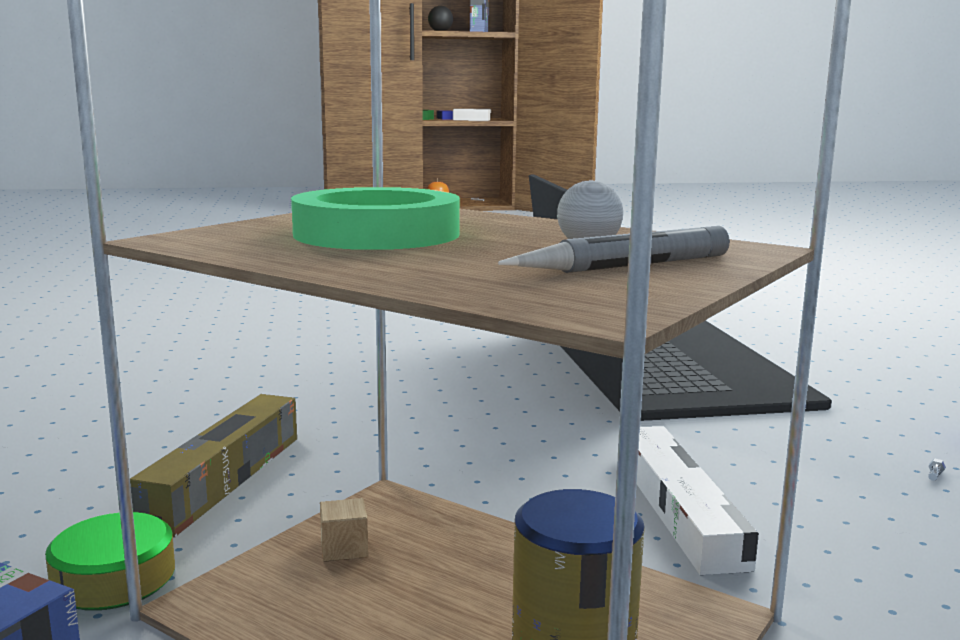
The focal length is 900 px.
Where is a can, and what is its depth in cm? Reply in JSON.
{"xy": [103, 562], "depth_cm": 61.4}
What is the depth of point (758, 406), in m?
0.993
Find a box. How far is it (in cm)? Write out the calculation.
Location: (694, 507)
Edge pixels: (666, 526), (714, 484)
Apparent size = √((714 - 666)² + (526 - 484)²) = 64 px
Actual size ≈ 5.3 cm
Depth = focal length · actual size / apparent size = 900 · 5.3 / 64 = 74.5 cm
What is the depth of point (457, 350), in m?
1.216
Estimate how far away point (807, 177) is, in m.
3.269
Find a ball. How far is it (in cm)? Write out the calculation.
Location: (590, 211)
Edge pixels: (557, 211), (622, 206)
Apparent size = √((622 - 557)² + (211 - 206)²) = 65 px
Actual size ≈ 3.8 cm
Depth = focal length · actual size / apparent size = 900 · 3.8 / 65 = 52.6 cm
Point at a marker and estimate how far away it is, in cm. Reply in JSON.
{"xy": [617, 250], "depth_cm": 47.8}
